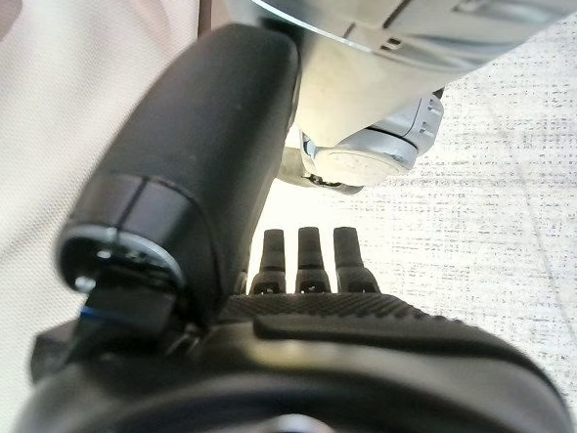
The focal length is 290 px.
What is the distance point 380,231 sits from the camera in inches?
24.36

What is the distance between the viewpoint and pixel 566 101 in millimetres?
568

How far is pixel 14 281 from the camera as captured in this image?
0.879ft

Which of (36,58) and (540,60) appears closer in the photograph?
(36,58)

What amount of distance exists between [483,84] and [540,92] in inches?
3.77

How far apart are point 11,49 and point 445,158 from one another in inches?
26.06

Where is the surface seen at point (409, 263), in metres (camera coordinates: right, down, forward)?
(0.239, 0.094, 0.612)

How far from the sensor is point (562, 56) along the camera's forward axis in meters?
0.567

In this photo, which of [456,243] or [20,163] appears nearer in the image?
[20,163]

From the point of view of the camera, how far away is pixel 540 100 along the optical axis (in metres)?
0.574

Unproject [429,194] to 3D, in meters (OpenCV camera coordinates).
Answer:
(0.274, -0.042, 0.605)

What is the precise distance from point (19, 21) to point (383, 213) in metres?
0.604

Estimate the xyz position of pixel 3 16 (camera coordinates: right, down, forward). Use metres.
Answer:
(-0.272, -0.192, 0.258)

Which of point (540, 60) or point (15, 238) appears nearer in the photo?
point (15, 238)

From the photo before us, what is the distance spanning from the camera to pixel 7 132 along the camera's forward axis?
263 millimetres

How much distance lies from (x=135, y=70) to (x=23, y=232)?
215mm

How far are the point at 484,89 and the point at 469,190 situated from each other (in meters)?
0.189

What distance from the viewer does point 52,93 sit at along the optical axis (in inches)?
11.15

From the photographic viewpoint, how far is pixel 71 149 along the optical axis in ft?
0.966

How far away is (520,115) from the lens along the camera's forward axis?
580mm

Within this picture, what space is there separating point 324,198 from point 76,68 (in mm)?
466
